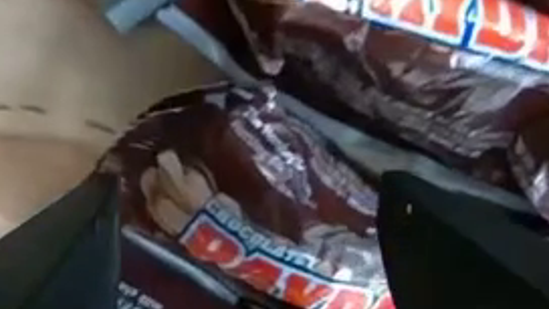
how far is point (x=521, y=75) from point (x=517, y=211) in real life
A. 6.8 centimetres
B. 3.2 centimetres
B
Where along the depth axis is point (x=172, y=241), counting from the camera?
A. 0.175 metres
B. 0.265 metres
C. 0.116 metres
C
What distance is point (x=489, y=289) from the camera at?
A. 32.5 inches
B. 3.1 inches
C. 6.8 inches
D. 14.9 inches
B
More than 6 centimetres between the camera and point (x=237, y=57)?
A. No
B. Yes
B
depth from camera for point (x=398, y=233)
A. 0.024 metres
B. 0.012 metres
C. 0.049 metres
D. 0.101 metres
D
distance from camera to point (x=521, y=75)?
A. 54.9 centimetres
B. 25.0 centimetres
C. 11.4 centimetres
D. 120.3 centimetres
C
